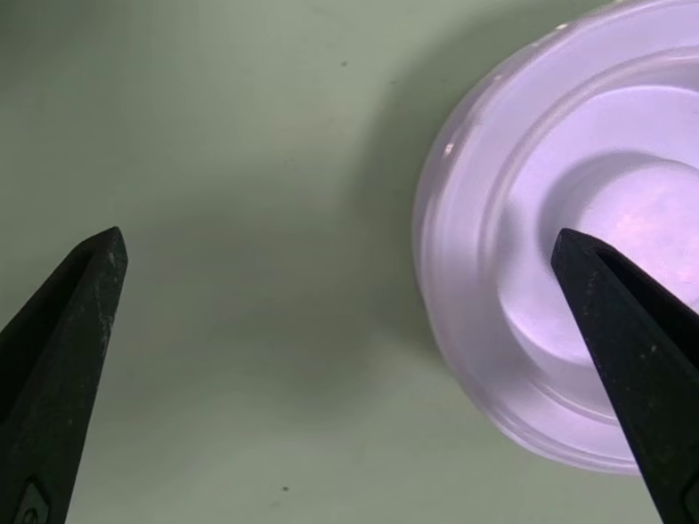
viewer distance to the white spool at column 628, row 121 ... 0.133 metres.
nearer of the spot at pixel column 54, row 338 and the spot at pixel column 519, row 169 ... The spot at pixel column 54, row 338.
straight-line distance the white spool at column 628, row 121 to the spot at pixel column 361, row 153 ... 0.062 metres.
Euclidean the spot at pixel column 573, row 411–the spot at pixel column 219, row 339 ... 0.094 metres.
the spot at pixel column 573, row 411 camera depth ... 0.133 metres.
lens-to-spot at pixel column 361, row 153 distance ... 0.154 metres.
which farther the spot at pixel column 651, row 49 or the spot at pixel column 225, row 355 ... The spot at pixel column 225, row 355.
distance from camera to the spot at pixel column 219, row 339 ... 0.165 metres.
